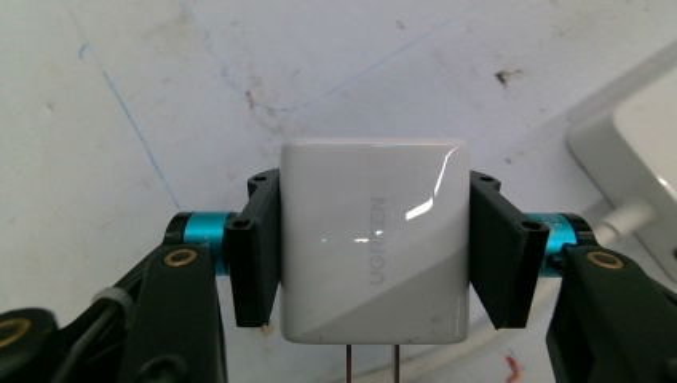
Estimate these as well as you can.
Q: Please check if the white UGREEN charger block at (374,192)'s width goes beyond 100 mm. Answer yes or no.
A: No
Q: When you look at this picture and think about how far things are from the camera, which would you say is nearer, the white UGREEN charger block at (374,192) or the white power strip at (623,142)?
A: The white UGREEN charger block is in front.
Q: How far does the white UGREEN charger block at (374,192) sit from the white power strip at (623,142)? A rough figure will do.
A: I'd say 12 cm.
